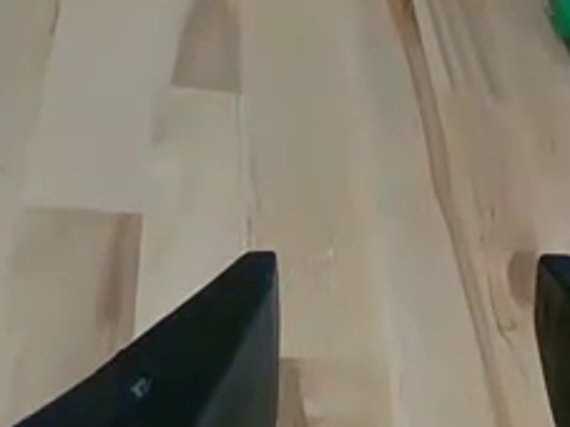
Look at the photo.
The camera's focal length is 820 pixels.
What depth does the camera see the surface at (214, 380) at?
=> 7.2 cm
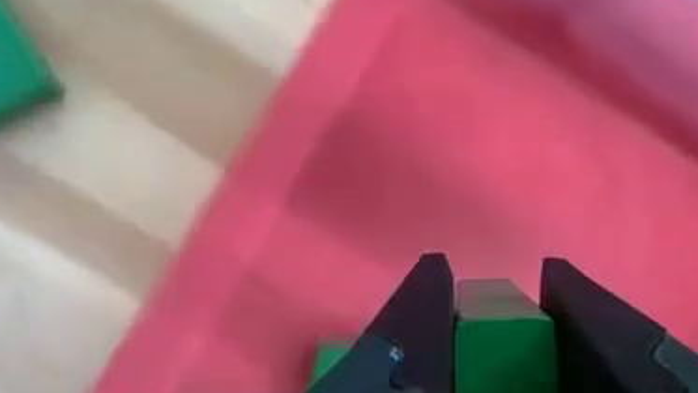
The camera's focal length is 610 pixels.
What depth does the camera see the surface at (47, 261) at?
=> 19.0 cm
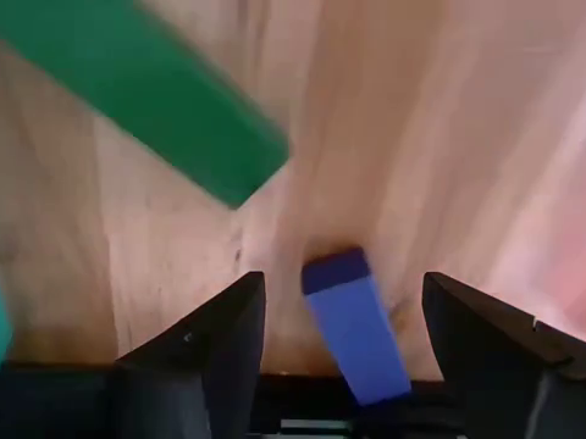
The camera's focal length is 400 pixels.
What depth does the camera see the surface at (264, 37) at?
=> 10.0 cm
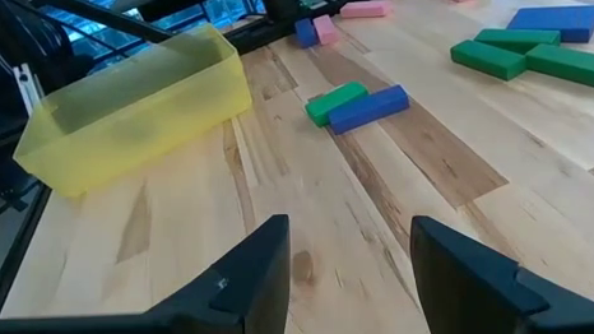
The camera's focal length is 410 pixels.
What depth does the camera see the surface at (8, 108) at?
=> 223.8 cm
